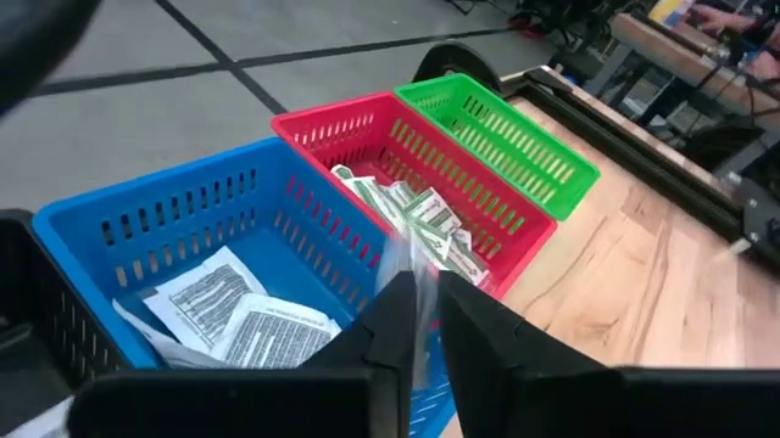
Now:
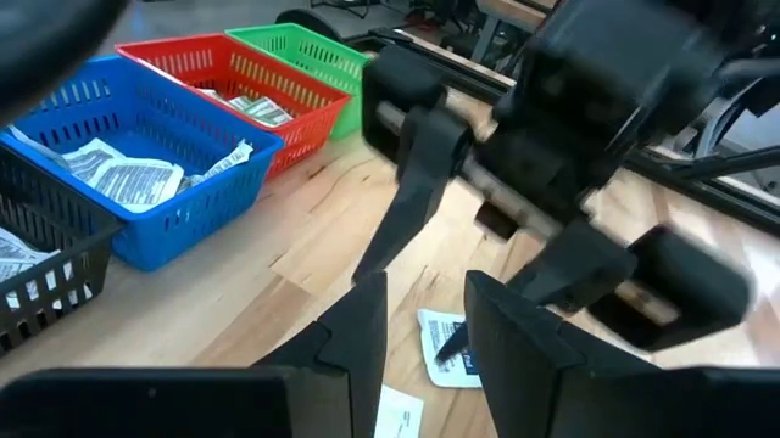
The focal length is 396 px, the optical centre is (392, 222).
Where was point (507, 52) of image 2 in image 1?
[621, 81]
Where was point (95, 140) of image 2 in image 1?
[224, 249]
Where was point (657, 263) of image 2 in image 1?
out of view
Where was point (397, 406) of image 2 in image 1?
out of view
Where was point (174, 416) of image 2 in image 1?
on the gripper
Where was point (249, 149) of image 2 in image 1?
hidden
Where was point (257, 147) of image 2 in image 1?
hidden
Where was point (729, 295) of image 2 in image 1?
out of view
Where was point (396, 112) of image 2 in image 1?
out of view
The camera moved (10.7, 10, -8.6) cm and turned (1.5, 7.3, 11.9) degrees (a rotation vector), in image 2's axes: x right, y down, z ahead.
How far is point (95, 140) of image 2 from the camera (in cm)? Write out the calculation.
Same point in image 1: (224, 249)
Lens distortion: small
Without the rotation = (224, 249) rotated by (-1.5, -7.3, -11.9) degrees = (172, 303)
Disparity in y = 303 - 140 = 163 px
Pixels from centre = 303 - 222 = 81 px
Depth = (focal length × move down - pixels from centre × move ahead) / disparity = (396 × 10 - 81 × (-8.6)) / 163 = (3960 - (-696.6)) / 163 = 4656.6 / 163 = 28.6 cm
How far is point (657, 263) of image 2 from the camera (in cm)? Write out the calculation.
Same point in image 1: out of view, so can't triangulate
Depth by eye ≈ 14.7 cm
